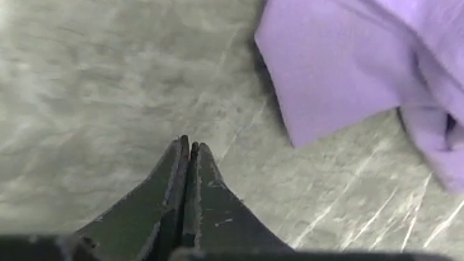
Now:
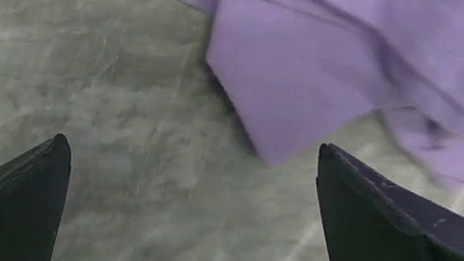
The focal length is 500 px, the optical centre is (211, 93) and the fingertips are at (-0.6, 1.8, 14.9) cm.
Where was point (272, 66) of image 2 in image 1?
[312, 54]
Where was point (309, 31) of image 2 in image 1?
[351, 24]
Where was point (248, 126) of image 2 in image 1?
[283, 107]
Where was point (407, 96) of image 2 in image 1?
[434, 94]
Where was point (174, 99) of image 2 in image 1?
[218, 74]
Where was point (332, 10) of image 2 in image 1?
[376, 8]
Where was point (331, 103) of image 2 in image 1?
[360, 95]
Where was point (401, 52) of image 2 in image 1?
[435, 53]
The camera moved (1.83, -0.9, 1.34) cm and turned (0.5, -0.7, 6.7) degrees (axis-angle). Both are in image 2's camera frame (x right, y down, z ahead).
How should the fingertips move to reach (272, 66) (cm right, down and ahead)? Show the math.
In image 1: (312, 54)
Lens distortion: small
Corrected for the turn = (312, 54) rotated by (-0.5, 0.7, -6.7) degrees = (313, 46)
Parallax in x = 313 − 272 = 41 px
Pixels from centre = 313 − 211 = 102 px
Depth = (focal length × move right − pixels from centre × move ahead) / parallax = (500 × 1.83 − 102 × 1.34) / 41 = (915 − 136.68) / 41 = 778.32 / 41 = 19.0 cm
Right of the camera = (x − centre x) × depth / focal length = (272 − 211) × 19.0 / 500 = 2.3 cm
Down from the camera = (y − centre y) × depth / focal length = (66 − 93) × 19.0 / 500 = -1.0 cm
From the fingertips = (right, down, depth) − fingertips = (2.3, -1.0, 19.0) − (-0.6, 1.8, 14.9) = (2.9, -2.8, 4.1) cm
Would the fingertips close on that exact spot? no
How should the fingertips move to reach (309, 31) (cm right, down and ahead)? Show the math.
In image 1: (351, 24)
Lens distortion: small
Corrected for the turn = (351, 24) rotated by (-0.5, 0.7, -6.7) degrees = (349, 12)
Parallax in x = 349 − 309 = 40 px
Pixels from centre = 349 − 211 = 138 px
Depth = (focal length × move right − pixels from centre × move ahead) / parallax = (500 × 1.83 − 138 × 1.34) / 40 = (915 − 184.92) / 40 = 730.08 / 40 = 18.3 cm
Right of the camera = (x − centre x) × depth / focal length = (309 − 211) × 18.3 / 500 = 3.6 cm
Down from the camera = (y − centre y) × depth / focal length = (31 − 93) × 18.3 / 500 = -2.3 cm
From the fingertips = (right, down, depth) − fingertips = (3.6, -2.3, 18.3) − (-0.6, 1.8, 14.9) = (4.2, -4.1, 3.4) cm
Would the fingertips close on that exact spot? no
